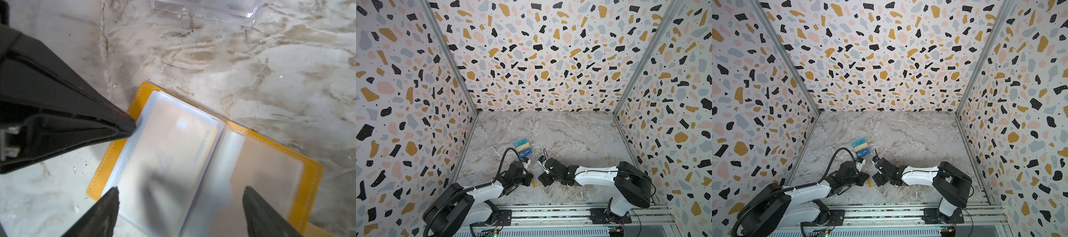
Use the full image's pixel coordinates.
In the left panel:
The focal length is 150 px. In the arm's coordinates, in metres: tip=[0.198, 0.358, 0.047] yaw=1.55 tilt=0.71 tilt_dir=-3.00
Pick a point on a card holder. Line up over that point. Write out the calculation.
Card holder: pixel (308, 174)
Where the gripper would land: (183, 187)
Gap right in the picture ≈ 0.091 m
Gap up in the picture ≈ 0.009 m
Picture right, in the arm's axes = (cos(yaw), sin(yaw)) = (cos(1.55), sin(1.55)) = (0.021, 1.000)
Picture up, in the arm's axes = (-sin(yaw), cos(yaw)) = (-1.000, 0.021)
Move = gap right × picture right + gap up × picture up = 0.091 × (0.021, 1.000) + 0.009 × (-1.000, 0.021) = (-0.007, 0.091) m
New position = tip + move = (0.198, 0.358) + (-0.007, 0.091) = (0.191, 0.449) m
Length of the move = √((-0.007)² + 0.091²) = 0.091 m
Lined up already (within 0.02 m)? 0.091 ≥ 0.02, so no
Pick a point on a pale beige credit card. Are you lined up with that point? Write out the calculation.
Pale beige credit card: pixel (174, 144)
Where the gripper would land: (183, 187)
Gap right in the picture ≈ -0.007 m
Gap up in the picture ≈ 0.029 m
Picture right, in the arm's axes = (cos(yaw), sin(yaw)) = (cos(1.55), sin(1.55)) = (0.021, 1.000)
Picture up, in the arm's axes = (-sin(yaw), cos(yaw)) = (-1.000, 0.021)
Move = gap right × picture right + gap up × picture up = -0.007 × (0.021, 1.000) + 0.029 × (-1.000, 0.021) = (-0.029, -0.006) m
New position = tip + move = (0.198, 0.358) + (-0.029, -0.006) = (0.169, 0.352) m
Length of the move = √((-0.029)² + (-0.006)²) = 0.030 m
Lined up (within 0.02 m)? 0.030 ≥ 0.02, so no
